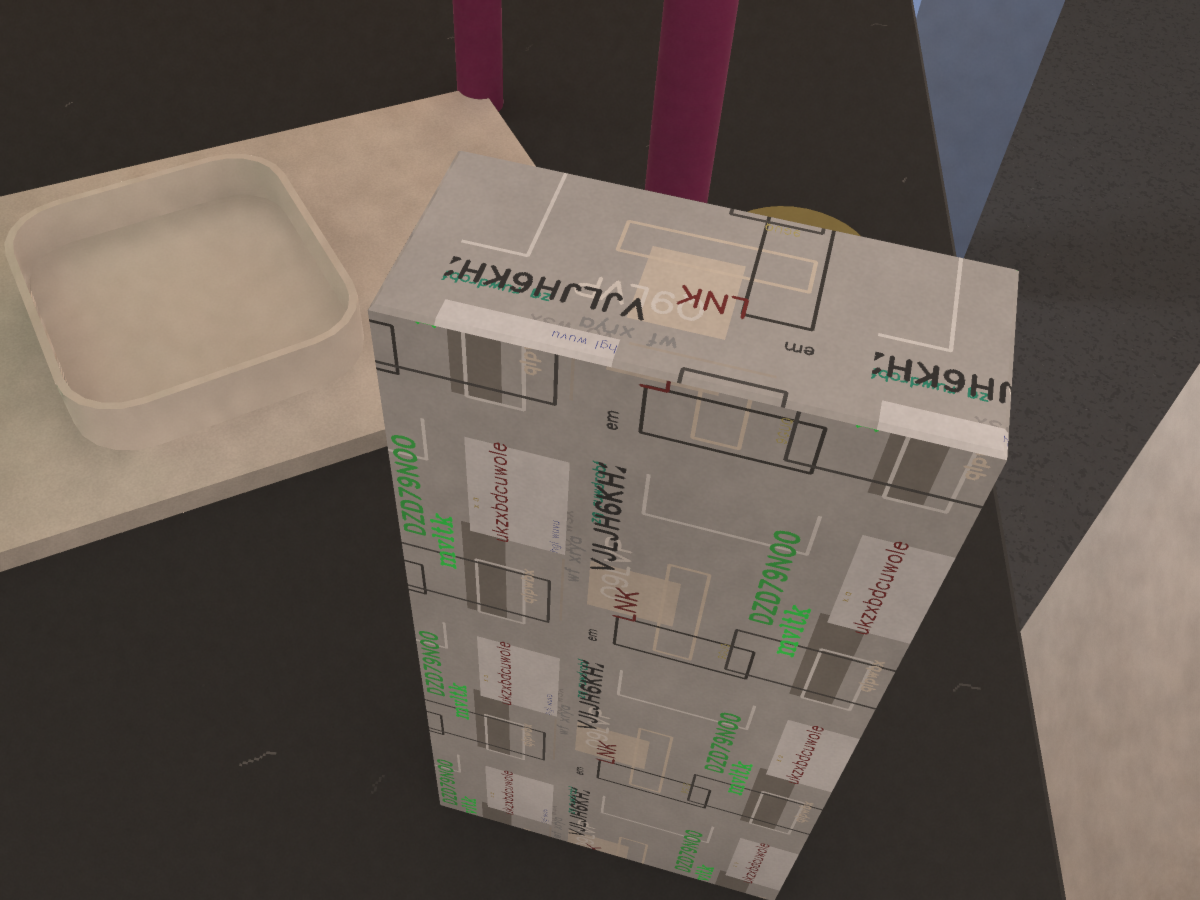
In this picture, how far from the camera is the box seen at [673, 501]? (in cm) Tell me briefly. -> Its depth is about 18.5cm.
Of the two, the spot at [984, 433] and the spot at [286, 756], which is closest to the camera? Tell me briefly. -> The spot at [984, 433], I think.
Give me the direct distance from the spot at [179, 435] to the box seen at [673, 501]. (in cm) Tell me briefly. -> Straight line: 24.6cm.
Which has the lower depth value, the spot at [768, 238] or the spot at [1170, 205]? Tell me briefly. -> That would be the spot at [768, 238].
Estimate how far from the lens the spot at [179, 435] is. (in cm) Tell me briefly. -> Maybe 37.9cm.
Now find how far the spot at [6, 227] is from the spot at [1170, 205]. (in cm) Tell me briefly. -> Looks like 191.7cm.
